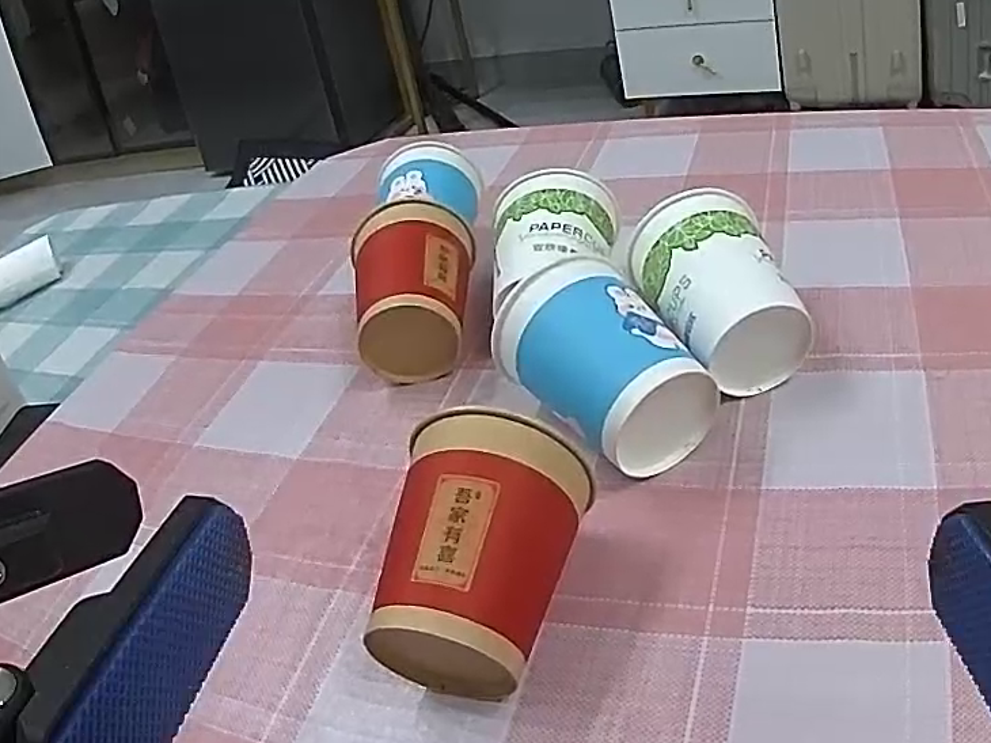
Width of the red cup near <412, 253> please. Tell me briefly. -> Around 6.0 cm across.
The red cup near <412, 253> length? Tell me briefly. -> About 10.3 cm.
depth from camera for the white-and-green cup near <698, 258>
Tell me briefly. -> About 38.6 cm.
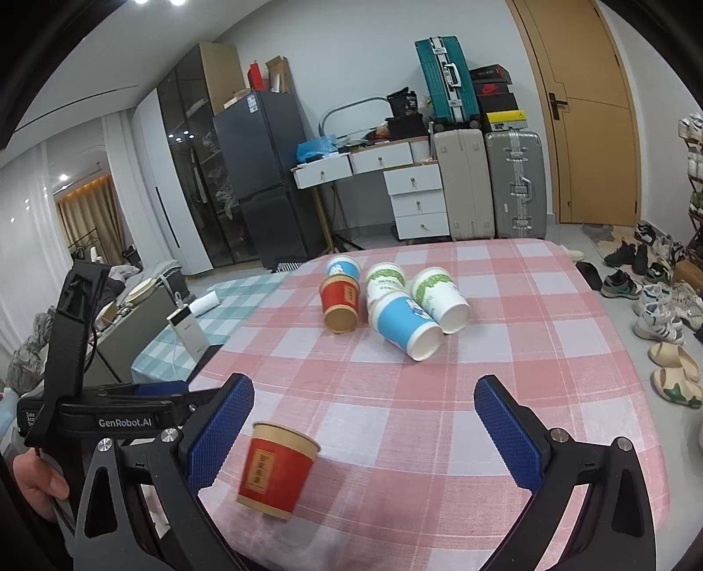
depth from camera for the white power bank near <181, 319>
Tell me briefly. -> About 60.9 cm.
